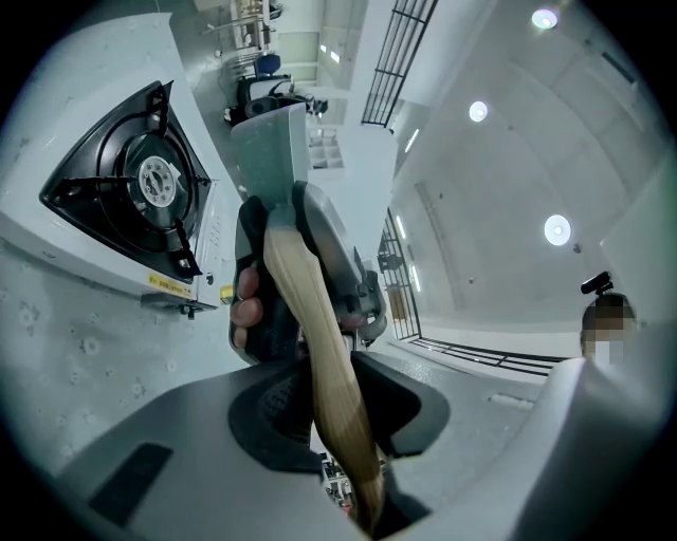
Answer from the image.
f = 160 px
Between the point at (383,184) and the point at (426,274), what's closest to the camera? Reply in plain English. The point at (383,184) is closer to the camera.
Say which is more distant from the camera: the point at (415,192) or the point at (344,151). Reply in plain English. It would be the point at (415,192).
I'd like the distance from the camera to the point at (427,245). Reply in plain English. It's about 6.11 metres away.
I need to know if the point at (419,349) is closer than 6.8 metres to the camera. yes
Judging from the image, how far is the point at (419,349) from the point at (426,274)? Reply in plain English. About 4.39 metres, straight-line.
